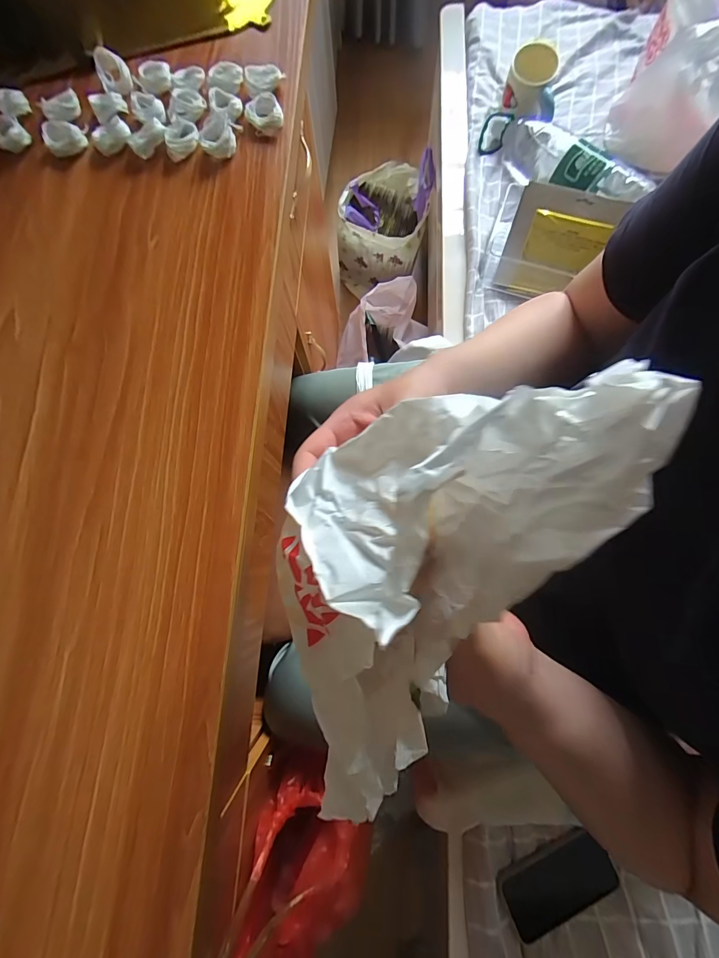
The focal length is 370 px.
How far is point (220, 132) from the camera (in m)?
0.294
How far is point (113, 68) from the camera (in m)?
0.310
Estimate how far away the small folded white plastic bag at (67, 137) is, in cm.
30.8
